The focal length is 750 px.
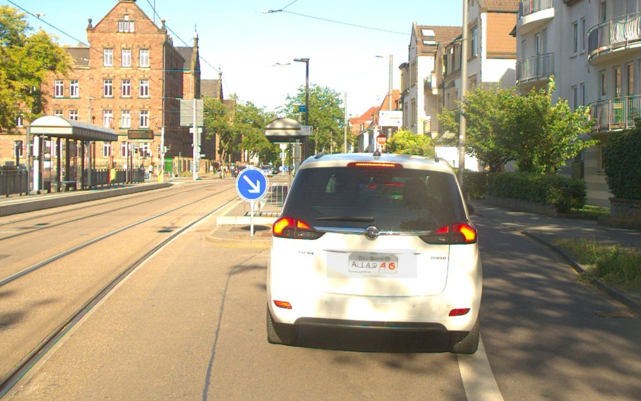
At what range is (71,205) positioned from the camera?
28.8 m

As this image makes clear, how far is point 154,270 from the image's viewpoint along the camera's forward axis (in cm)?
1121

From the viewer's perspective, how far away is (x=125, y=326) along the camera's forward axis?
738 cm

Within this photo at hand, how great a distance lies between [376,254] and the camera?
19.2 feet

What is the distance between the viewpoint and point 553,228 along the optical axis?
62.6 feet

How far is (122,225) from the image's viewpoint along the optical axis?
19391mm

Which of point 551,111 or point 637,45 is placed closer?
point 637,45

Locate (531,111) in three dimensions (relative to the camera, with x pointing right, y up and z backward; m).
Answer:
(8.01, 3.21, -28.25)

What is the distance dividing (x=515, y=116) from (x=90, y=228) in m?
17.2

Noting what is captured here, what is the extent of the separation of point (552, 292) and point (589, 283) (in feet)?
3.69

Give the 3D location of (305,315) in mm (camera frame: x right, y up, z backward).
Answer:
(-114, -837, -5810)

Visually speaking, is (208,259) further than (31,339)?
Yes

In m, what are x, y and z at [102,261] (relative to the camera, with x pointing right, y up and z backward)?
(-3.49, -0.93, -12.23)

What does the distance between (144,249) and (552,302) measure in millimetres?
7669

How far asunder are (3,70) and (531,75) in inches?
1478

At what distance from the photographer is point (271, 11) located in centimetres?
2110

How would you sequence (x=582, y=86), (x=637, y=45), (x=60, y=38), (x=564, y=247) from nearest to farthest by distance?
(x=564, y=247)
(x=637, y=45)
(x=582, y=86)
(x=60, y=38)

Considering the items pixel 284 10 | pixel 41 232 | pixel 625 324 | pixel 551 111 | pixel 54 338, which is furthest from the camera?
pixel 551 111

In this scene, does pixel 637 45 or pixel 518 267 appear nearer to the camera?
pixel 518 267

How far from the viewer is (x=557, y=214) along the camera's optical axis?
23172 mm

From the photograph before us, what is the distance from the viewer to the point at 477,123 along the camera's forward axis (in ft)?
114

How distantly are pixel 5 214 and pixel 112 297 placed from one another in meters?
14.9

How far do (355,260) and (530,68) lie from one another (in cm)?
3490
